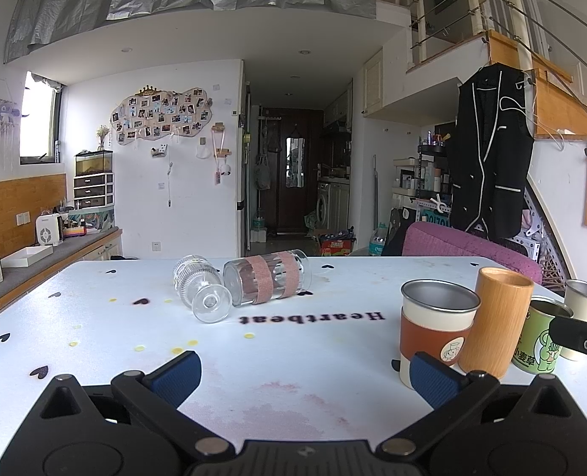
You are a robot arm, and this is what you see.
What's the spatial distance between the white table seen at <306, 378> and the bamboo cup seen at <496, 323>? (Unit: inches) roughly 8.5 inches
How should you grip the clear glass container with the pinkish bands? gently, around its banded middle
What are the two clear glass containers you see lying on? the white table
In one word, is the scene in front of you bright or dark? bright
